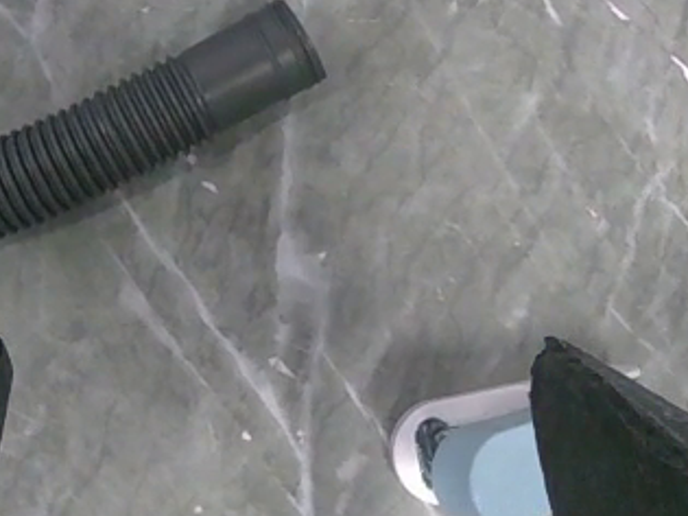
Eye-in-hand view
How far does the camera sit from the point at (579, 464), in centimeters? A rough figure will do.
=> 13
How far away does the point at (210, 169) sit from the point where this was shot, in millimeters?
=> 254
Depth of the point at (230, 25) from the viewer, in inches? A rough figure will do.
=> 9
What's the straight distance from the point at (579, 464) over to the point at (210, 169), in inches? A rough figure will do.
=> 6
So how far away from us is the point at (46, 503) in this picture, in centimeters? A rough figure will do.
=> 25
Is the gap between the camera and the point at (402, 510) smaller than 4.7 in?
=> No.
